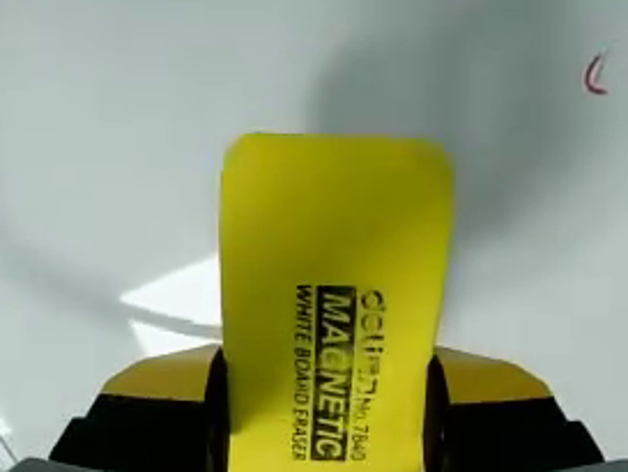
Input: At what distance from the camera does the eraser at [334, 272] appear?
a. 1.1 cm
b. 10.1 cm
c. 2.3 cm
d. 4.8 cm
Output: b
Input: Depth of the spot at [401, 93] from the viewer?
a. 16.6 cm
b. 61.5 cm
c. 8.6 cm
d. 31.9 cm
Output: a
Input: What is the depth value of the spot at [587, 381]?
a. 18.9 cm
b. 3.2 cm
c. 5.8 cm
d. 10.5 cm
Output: a
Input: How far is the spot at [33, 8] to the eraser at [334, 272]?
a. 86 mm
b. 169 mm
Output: b
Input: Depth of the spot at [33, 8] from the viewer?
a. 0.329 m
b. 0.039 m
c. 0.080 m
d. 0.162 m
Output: d
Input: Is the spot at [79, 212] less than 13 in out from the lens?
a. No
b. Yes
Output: b
